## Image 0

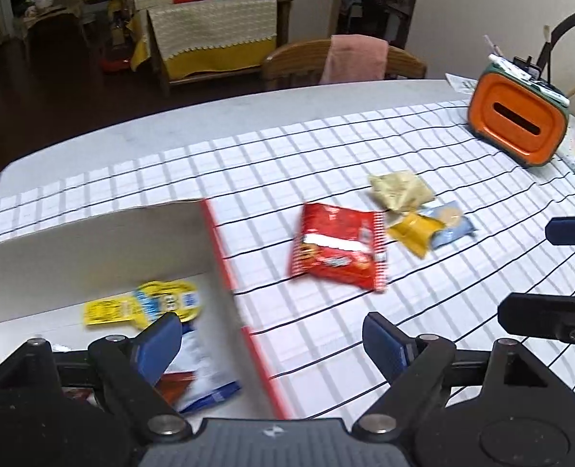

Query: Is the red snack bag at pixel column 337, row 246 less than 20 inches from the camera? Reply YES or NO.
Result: YES
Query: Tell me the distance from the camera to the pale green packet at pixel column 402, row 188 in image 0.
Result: 16.9 inches
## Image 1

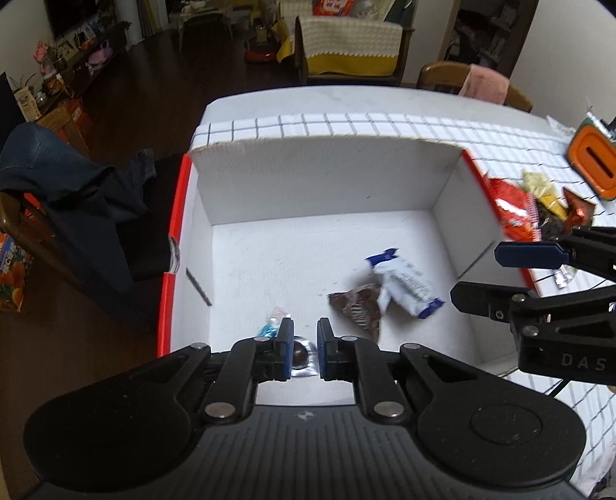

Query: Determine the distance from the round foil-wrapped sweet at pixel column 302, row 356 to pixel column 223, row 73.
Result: 96.2 inches
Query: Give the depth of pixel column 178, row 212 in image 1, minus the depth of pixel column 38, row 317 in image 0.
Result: -4.4 inches
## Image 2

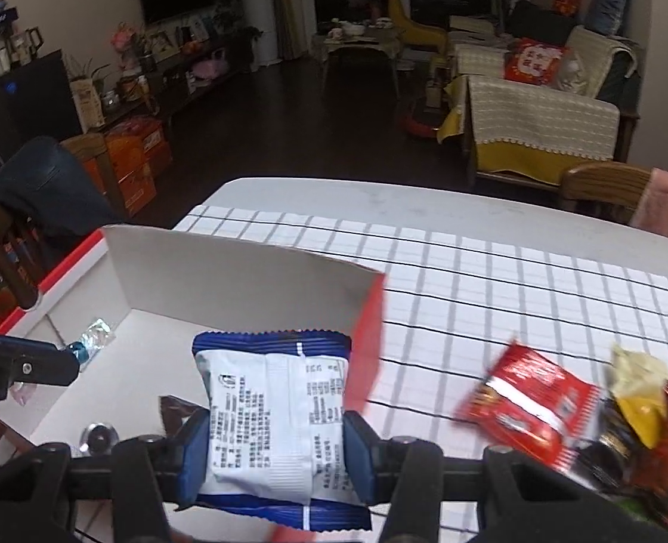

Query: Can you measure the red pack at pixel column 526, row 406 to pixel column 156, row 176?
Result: 94.8 inches
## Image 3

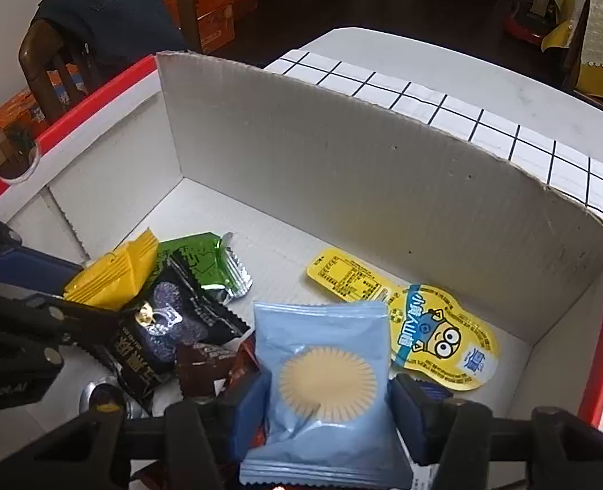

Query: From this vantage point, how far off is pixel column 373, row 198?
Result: 9.0 inches
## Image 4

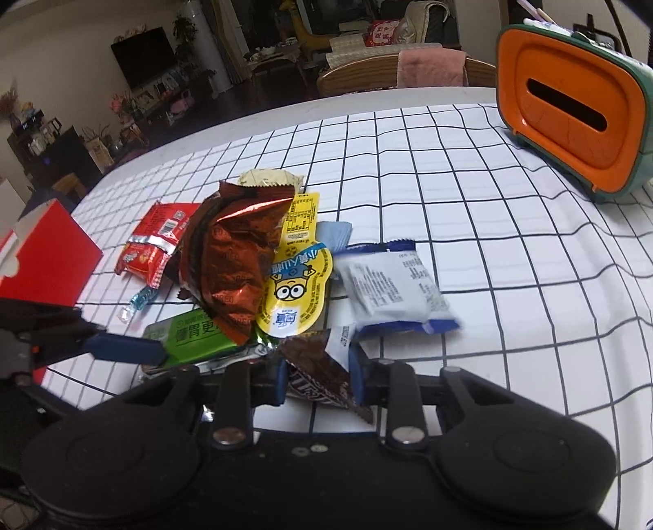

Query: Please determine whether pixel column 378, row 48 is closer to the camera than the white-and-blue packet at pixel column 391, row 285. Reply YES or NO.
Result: NO
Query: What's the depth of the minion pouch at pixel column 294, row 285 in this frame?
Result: 7.6 inches
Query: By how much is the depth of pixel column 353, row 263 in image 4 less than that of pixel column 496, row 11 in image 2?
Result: 141.4 inches
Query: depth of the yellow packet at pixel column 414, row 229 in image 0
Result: 16.2 inches
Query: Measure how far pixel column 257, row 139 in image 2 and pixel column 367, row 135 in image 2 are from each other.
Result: 26.5 inches
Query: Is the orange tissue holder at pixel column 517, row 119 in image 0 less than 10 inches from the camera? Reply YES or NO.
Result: NO
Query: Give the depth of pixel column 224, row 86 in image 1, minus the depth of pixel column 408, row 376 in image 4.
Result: 68.4 inches
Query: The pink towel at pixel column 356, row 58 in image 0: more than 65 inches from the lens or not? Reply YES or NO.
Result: NO
